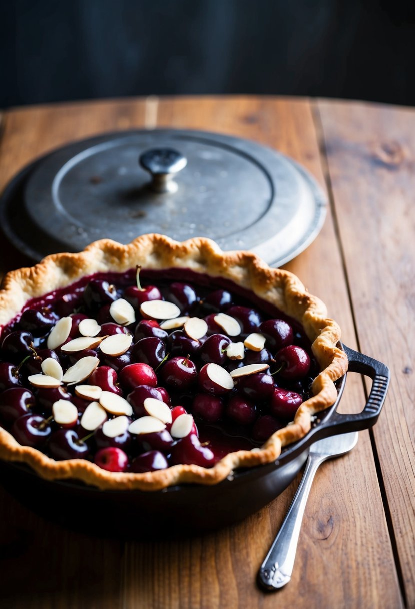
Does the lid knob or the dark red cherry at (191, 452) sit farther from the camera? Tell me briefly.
The lid knob is further away.

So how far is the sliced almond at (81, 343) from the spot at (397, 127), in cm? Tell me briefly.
I get 56.9 cm.

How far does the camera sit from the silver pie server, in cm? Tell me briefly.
About 63.4 cm.

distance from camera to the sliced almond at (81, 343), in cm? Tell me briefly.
It's 66.6 cm away.

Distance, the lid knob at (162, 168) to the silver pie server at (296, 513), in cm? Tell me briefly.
Somewhere around 34.2 cm.

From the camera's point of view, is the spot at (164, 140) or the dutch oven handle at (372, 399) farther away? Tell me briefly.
The spot at (164, 140) sits farther back.

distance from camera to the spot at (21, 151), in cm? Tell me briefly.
About 103.3 cm.

